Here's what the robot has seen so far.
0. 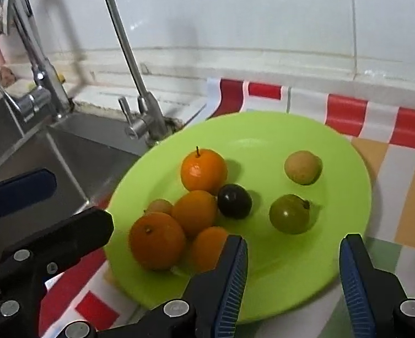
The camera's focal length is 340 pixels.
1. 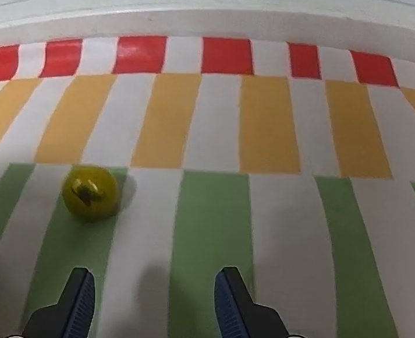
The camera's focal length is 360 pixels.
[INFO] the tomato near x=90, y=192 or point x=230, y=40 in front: The tomato near x=90, y=192.
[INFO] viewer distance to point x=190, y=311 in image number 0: 80mm.
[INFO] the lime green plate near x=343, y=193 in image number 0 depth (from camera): 240mm.
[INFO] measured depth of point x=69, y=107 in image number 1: 255mm.
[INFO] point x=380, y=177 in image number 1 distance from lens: 208mm.
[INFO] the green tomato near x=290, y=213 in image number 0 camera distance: 229mm.
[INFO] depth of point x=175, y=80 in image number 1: 278mm.
